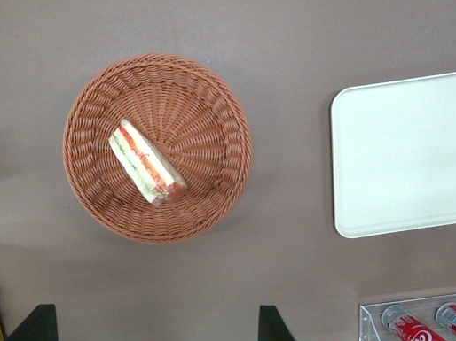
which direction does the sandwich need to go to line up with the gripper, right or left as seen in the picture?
right
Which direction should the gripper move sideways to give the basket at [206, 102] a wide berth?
left
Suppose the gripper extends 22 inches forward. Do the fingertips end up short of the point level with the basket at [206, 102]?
no
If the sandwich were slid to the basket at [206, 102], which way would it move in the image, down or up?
up
